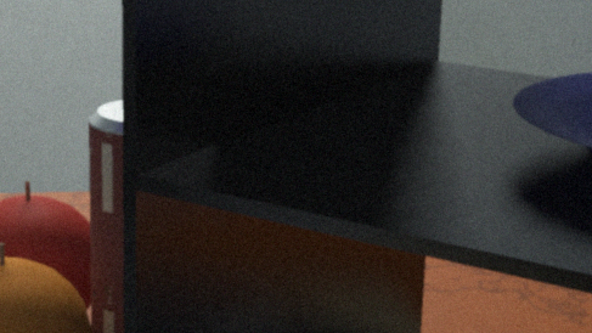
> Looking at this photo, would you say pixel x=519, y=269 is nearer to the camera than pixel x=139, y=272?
yes
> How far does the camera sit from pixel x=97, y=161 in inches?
roughly 24.7 in
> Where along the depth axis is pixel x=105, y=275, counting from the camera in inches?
roughly 25.2 in
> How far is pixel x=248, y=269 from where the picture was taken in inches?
roughly 21.8 in
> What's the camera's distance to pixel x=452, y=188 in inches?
roughly 18.7 in
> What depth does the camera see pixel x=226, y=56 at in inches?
roughly 20.3 in
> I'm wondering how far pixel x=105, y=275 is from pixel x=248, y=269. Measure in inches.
roughly 4.3 in
